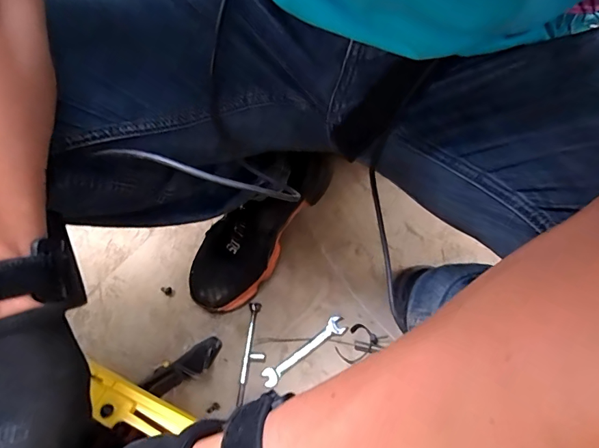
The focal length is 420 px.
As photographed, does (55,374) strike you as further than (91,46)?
No

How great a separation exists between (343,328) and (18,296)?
1.382 ft

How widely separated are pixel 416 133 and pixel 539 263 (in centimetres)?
20.7

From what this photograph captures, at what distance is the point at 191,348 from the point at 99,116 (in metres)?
0.352

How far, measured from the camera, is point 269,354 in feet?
1.812

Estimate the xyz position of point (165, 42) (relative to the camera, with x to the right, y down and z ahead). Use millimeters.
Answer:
(-102, -139, 317)

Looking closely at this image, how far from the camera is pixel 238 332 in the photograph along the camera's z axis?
566mm

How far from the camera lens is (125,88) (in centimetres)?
30.7

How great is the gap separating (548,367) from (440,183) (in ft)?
0.688

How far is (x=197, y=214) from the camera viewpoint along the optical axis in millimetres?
442

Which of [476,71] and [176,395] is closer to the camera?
[476,71]

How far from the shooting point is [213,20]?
0.328 meters

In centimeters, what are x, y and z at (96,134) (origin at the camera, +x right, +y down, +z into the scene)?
(-14.6, -6.4, 30.0)

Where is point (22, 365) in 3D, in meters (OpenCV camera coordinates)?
(-0.146, 0.074, 0.220)

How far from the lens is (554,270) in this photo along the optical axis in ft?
0.430

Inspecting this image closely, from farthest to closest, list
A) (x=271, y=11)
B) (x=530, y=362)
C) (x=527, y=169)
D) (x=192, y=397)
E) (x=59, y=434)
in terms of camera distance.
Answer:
(x=192, y=397) > (x=271, y=11) > (x=527, y=169) > (x=59, y=434) > (x=530, y=362)

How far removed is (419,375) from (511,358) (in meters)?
0.031

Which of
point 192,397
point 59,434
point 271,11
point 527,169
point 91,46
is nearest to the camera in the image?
point 59,434

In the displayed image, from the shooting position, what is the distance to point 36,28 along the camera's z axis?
0.768ft

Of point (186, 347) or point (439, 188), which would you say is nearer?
point (439, 188)

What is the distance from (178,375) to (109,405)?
207 mm

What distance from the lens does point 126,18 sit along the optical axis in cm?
30.3

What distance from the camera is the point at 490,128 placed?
27.8 centimetres
